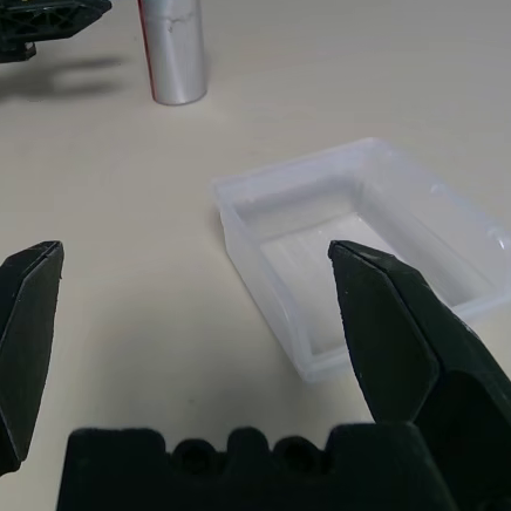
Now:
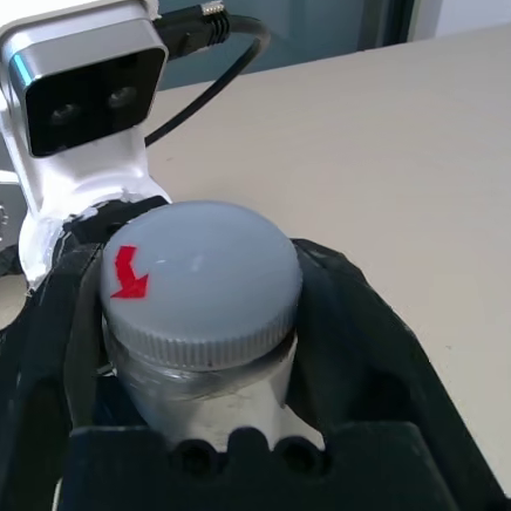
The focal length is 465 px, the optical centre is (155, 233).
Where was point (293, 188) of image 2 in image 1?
[229, 55]
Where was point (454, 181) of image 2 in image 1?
[365, 34]
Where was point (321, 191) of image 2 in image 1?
[254, 54]
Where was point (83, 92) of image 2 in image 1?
out of view
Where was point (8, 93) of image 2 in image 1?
out of view
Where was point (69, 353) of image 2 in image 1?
on the gripper
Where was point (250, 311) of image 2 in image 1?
out of view
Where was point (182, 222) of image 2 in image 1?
out of view
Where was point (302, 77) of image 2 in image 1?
out of view
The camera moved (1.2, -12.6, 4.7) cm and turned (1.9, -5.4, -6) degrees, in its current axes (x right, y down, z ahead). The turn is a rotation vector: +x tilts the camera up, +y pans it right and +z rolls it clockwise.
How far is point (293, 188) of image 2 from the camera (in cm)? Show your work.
Same point in image 1: (229, 55)
Lens distortion: small
Without the rotation = (229, 55) rotated by (-1.9, 5.4, 6) degrees = (291, 80)
Disparity in y = 80 - 188 = -108 px
Pixels from centre = 80 - 233 = -153 px
Depth = (focal length · move down - pixels from centre · move ahead) / disparity = (465 · (-12.6) - (-153) · 4.7) / (-108) = (-5859 - (-719.1)) / (-108) = -5139.9 / (-108) = 47.6 cm
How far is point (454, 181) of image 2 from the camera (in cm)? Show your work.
Same point in image 1: (365, 34)
Lens distortion: too large to triangulate
Depth by eye ≈ 43.9 cm
